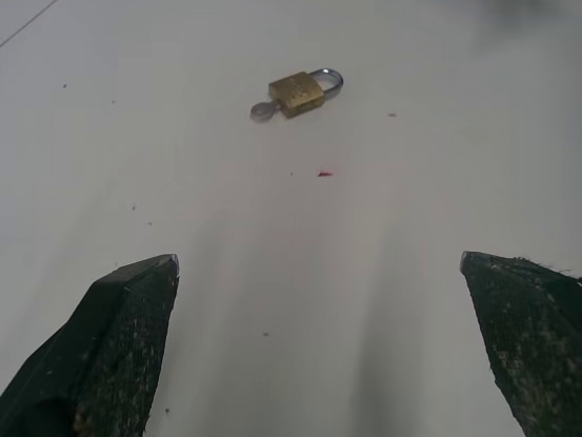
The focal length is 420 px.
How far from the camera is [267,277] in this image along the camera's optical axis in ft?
0.564

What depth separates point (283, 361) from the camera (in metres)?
0.152

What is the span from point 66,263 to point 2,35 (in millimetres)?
183

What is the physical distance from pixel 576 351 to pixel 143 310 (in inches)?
2.92

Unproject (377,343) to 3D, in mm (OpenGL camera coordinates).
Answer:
(33, -48, -157)

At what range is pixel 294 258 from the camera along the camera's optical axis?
178mm

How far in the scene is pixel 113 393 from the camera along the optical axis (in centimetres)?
6.5

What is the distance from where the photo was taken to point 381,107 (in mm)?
228

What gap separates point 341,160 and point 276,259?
2.52 inches

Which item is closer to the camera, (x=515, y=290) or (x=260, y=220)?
(x=515, y=290)

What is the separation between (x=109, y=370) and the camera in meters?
0.064

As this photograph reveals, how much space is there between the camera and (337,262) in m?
0.177

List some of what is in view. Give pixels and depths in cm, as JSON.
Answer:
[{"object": "small silver key", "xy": [262, 111], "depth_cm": 22.5}]

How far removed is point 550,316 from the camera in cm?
6.9

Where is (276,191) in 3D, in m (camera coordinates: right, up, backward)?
(-0.007, 0.013, -0.197)

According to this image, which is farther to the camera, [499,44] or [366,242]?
[499,44]
